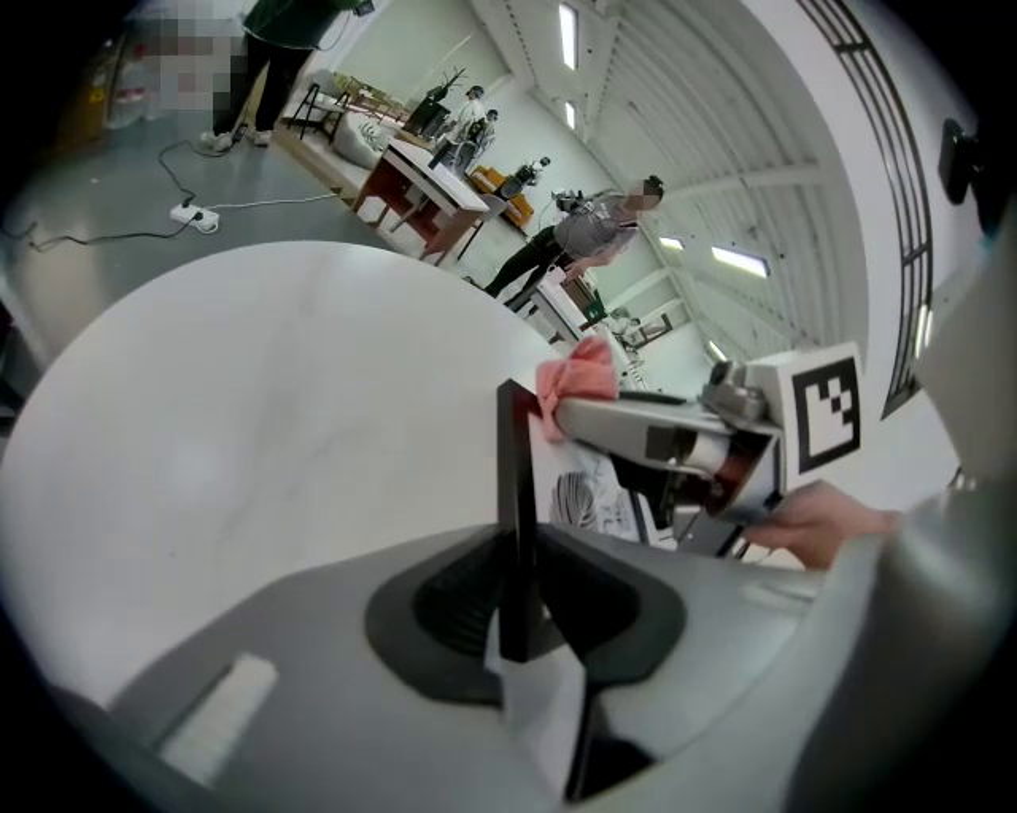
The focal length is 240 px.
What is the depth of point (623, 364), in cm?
393.4
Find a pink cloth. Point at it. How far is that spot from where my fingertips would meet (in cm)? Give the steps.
Where the fingertips would meet: at (531, 516), depth ≈ 11.0 cm
Pink cloth: at (583, 373), depth ≈ 14.9 cm
Forward = object depth − fingertip depth = 14.9 − 11.0 = 3.9 cm
Right of the fingertips ≈ 3.6 cm
Down from the fingertips ≈ -7.4 cm
Distance = √(forward² + right² + down²) = √(3.9² + 3.6² + (-7.4)²) = 9.1 cm
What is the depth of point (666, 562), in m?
0.07
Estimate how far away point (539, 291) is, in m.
1.21
